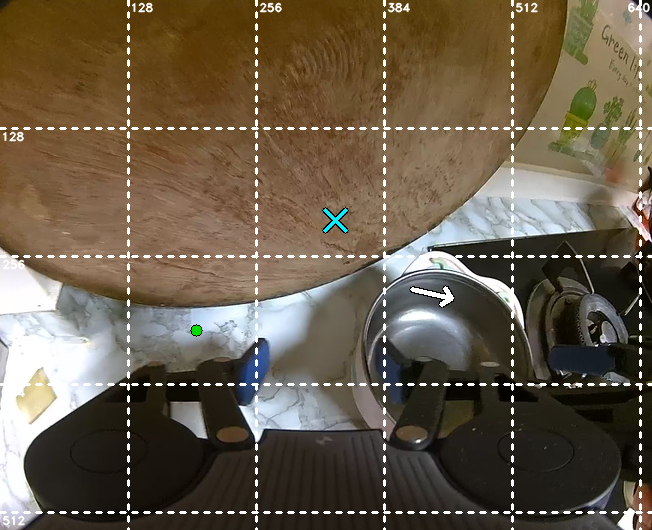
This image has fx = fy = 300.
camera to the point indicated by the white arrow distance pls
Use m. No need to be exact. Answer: About 0.21 m.
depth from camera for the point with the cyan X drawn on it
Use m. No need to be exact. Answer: About 0.21 m.
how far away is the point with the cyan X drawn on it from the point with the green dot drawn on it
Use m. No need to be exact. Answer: About 0.15 m.
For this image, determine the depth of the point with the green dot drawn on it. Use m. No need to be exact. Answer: About 0.24 m.
